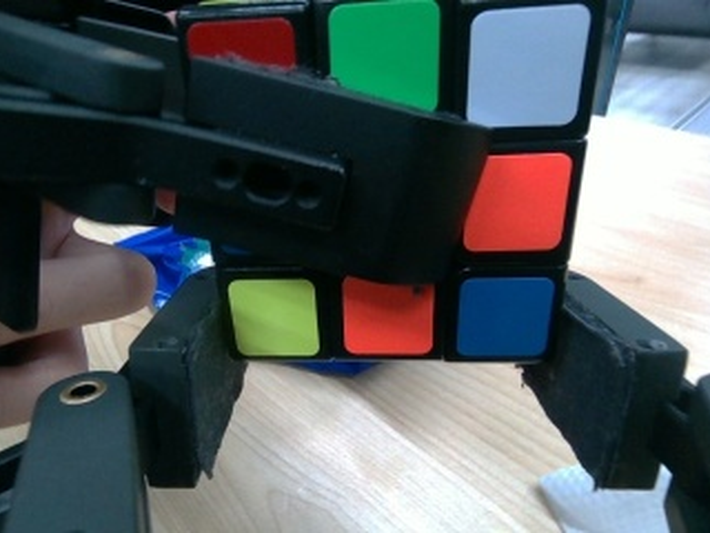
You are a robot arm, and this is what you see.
the point at 682,336 or the point at 538,474 farther away: the point at 682,336
sensor-to-point at 165,283 distance: 28.3cm
camera-to-point at 591,358 distance: 9.0cm
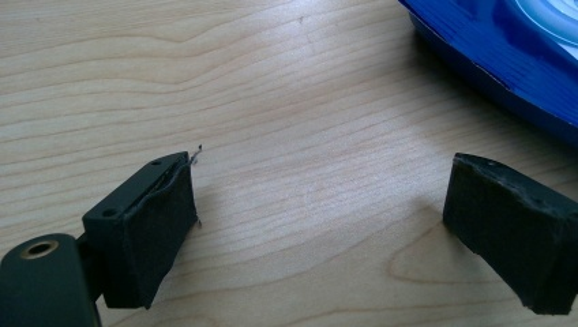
the point at 228,22 or the point at 270,236 farther away: the point at 228,22
sensor-to-point at 308,269 distance: 9.3cm
camera-to-point at 52,90 distance: 12.5cm
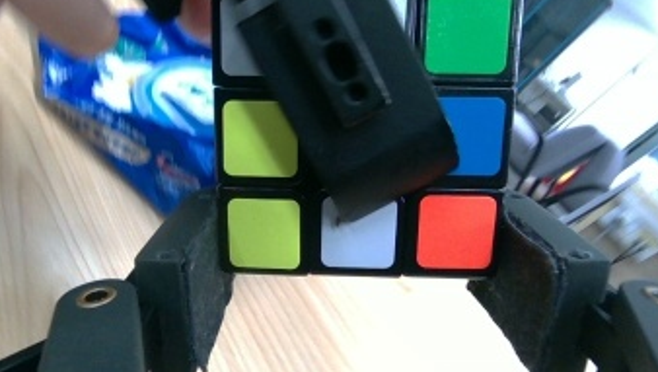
the point at 415,152 or the point at 8,256 farther away: the point at 8,256
sensor-to-point at 370,154 distance: 7.1cm
camera-to-point at 435,330 distance: 30.2cm
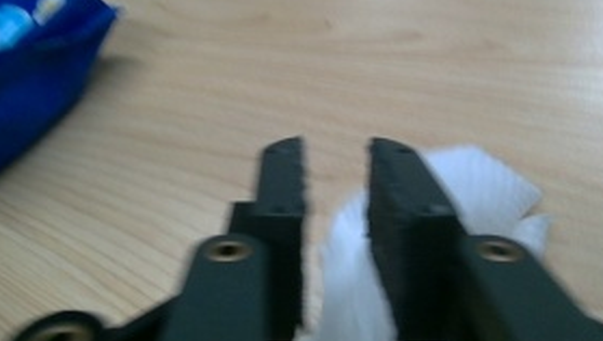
the point at 355,171 or the point at 396,318 farther away: the point at 355,171
sensor-to-point at 387,158 distance: 9.2cm
camera-to-point at 403,255 distance: 7.6cm
